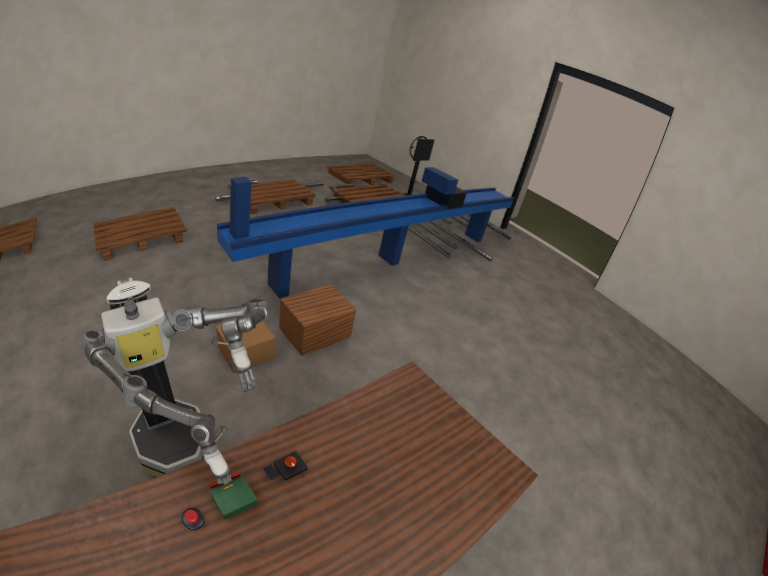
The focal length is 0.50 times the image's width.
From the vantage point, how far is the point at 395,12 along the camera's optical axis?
7048mm

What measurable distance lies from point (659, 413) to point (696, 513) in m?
1.349

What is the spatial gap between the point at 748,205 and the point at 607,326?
2.809 m

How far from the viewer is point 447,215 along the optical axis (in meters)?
4.929

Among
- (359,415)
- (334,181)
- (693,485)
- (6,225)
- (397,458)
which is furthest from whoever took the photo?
(334,181)

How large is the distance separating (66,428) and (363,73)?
27.202 ft

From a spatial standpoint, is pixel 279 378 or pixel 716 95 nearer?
pixel 279 378

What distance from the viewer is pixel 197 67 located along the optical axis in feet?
17.461

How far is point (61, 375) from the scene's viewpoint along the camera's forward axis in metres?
2.360

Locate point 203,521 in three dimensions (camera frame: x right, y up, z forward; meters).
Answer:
(-0.719, -0.929, 1.208)

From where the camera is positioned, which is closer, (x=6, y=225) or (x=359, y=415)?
(x=359, y=415)

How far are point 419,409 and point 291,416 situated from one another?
1.230 metres

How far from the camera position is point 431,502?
60.09 inches

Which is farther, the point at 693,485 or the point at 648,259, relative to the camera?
the point at 648,259

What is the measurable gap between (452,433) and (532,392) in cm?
196.1

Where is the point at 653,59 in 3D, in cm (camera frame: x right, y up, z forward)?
(392.0, 332.4, 388.3)

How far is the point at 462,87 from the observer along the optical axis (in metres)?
6.553

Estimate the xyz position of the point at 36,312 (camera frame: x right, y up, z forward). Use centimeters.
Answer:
(-354.9, -25.0, 276.1)

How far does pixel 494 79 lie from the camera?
6.006 metres

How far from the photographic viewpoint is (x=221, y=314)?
172.7 centimetres

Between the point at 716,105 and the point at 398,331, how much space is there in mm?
5341

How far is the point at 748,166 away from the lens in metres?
3.313

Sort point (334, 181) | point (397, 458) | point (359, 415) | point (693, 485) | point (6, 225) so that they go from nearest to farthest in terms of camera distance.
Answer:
point (397, 458) < point (359, 415) < point (693, 485) < point (6, 225) < point (334, 181)
